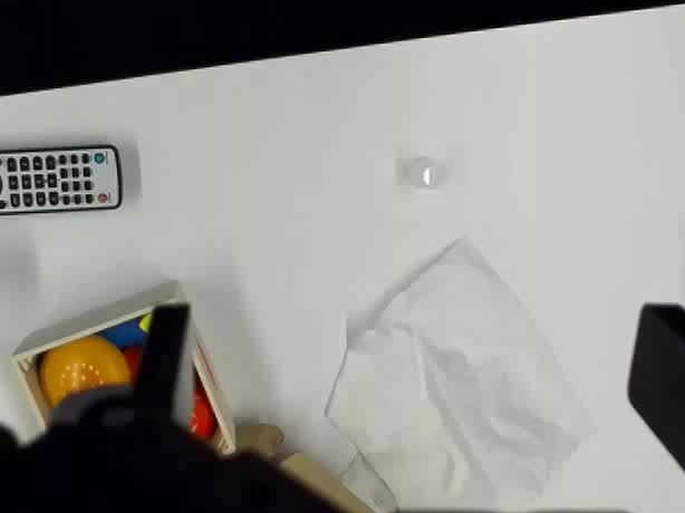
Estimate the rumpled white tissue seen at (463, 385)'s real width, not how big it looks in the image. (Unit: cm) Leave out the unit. 18.8
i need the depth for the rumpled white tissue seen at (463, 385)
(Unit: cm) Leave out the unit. 70.8
